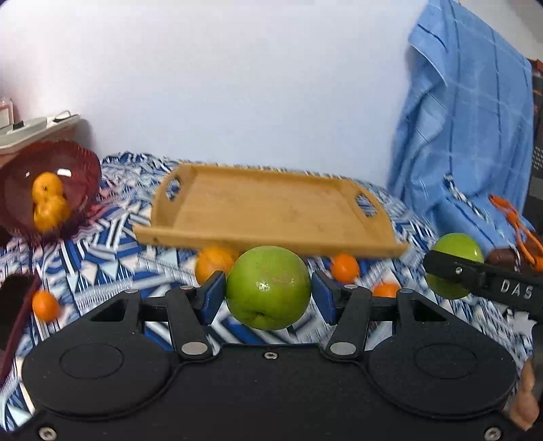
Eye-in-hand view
the patterned tablecloth at (102, 268) distance from viewpoint (cm) ... 25
farther item, the wooden tray at (272, 210) vs the blue checked cloth at (468, 136) ... blue checked cloth
viewer distance to the red bowl at (81, 170) (cm) ... 36
viewer distance to the surface at (465, 225) (cm) ... 46
the blue checked cloth at (468, 136) to the red bowl at (81, 170) dist (cm) ... 98
